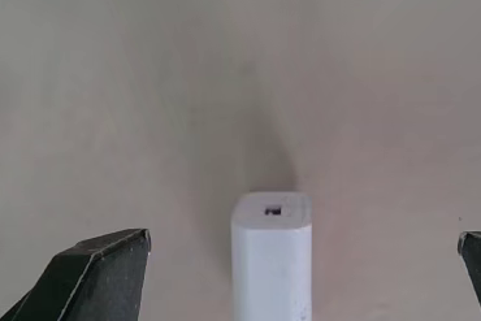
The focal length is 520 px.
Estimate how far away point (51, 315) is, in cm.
6.5
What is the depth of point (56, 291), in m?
0.069
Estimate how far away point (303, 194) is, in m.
0.174
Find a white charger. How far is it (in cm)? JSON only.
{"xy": [272, 221], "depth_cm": 15.4}
